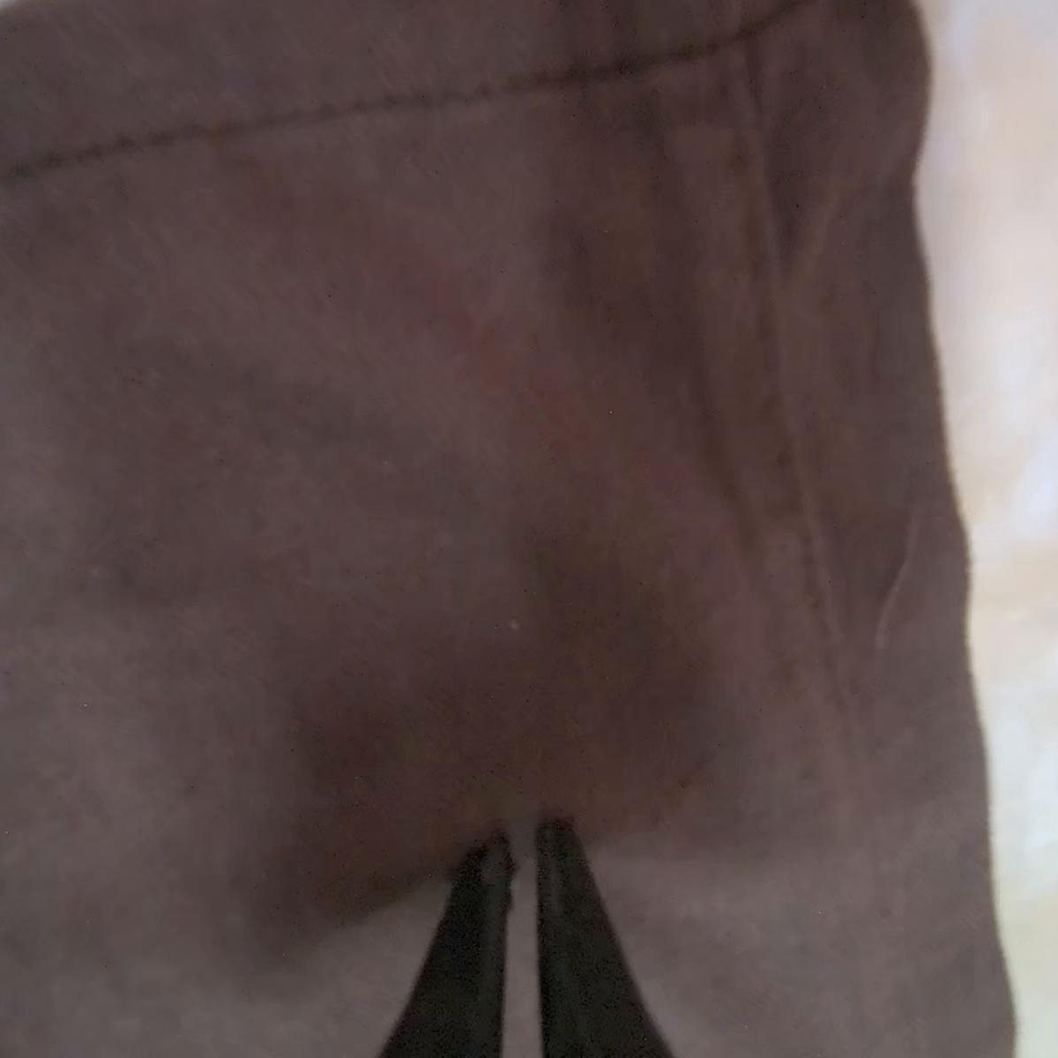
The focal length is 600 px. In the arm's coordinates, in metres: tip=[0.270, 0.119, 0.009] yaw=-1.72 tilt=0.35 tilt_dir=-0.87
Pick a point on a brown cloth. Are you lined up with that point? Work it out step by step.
Brown cloth: pixel (306, 468)
Going straight down, the gripper lands at: (519, 859)
Error right in the picture ≈ -0.028 m
Error up in the picture ≈ 0.059 m
Picture right, in the arm's axes = (cos(yaw), sin(yaw)) = (cos(-1.72), sin(-1.72)) = (-0.149, -0.989)
Picture up, in the arm's axes = (-sin(yaw), cos(yaw)) = (0.989, -0.149)
Move = error right × picture right + error up × picture up = -0.028 × (-0.149, -0.989) + 0.059 × (0.989, -0.149) = (0.063, 0.019) m
New position = tip + move = (0.270, 0.119) + (0.063, 0.019) = (0.333, 0.138) m
Distance to move = √(0.063² + 0.019²) = 0.066 m
Lined up (within 0.02 m)? 0.066 ≥ 0.02, so no
